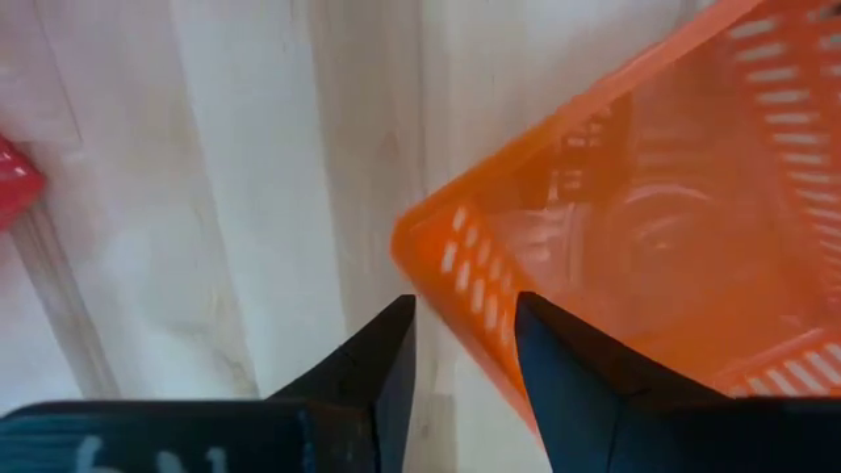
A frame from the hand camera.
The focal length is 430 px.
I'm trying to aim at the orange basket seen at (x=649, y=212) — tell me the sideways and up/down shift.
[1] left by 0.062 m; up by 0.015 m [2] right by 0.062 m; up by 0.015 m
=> [2] right by 0.062 m; up by 0.015 m
